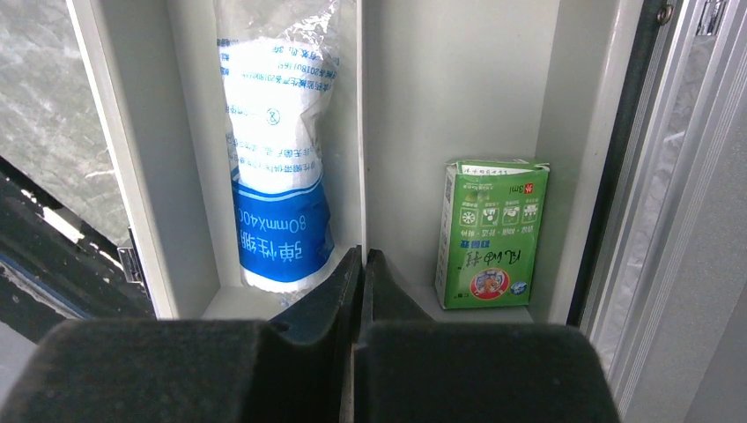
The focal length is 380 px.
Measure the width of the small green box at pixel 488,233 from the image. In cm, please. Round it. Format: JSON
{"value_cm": 4}
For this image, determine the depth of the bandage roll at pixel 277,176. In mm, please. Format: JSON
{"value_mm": 116}
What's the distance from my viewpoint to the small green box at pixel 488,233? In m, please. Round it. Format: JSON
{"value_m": 0.14}
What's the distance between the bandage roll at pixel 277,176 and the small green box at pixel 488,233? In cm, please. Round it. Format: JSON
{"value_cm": 8}
